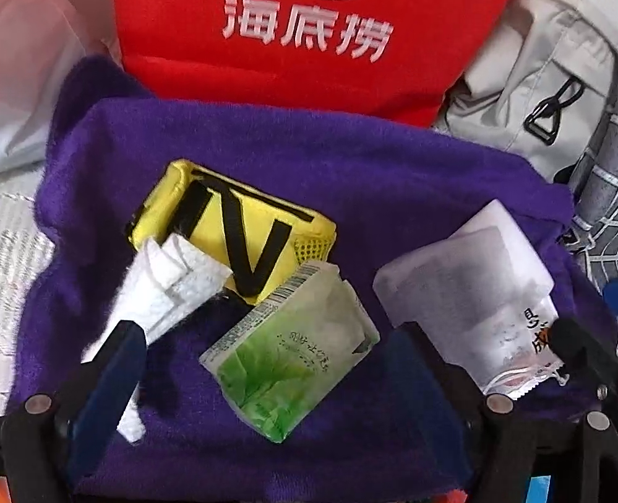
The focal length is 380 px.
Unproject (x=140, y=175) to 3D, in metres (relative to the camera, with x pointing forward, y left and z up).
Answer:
(0.207, 0.100, 0.044)

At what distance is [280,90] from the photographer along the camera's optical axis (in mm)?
228

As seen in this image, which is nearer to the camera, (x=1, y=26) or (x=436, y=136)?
(x=1, y=26)

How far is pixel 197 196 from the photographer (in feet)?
0.659

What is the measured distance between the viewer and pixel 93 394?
0.238 ft

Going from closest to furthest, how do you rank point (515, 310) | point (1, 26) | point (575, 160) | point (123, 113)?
point (1, 26), point (123, 113), point (515, 310), point (575, 160)

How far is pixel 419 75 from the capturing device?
22.1 centimetres

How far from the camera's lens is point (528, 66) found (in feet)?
0.764

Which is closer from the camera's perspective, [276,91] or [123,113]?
[123,113]

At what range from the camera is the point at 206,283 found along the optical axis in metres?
0.152

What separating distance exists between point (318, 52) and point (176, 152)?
105 millimetres

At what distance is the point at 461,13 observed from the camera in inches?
7.00

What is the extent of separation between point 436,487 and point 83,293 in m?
0.202

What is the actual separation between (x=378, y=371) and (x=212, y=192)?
0.139 meters

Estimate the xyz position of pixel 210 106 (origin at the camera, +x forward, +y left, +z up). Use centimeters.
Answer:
(21.3, 5.9, 8.8)

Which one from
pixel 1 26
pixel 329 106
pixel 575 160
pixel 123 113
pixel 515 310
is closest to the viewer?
pixel 1 26

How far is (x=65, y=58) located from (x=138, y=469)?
23.0 centimetres

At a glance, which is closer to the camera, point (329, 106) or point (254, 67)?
point (254, 67)

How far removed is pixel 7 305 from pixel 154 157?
0.418 ft

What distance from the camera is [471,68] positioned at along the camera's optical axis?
24.9cm

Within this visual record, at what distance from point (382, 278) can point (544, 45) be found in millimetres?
214

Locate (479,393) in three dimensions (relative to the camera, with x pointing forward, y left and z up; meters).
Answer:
(0.081, -0.042, -0.034)

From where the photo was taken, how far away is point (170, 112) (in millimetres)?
206
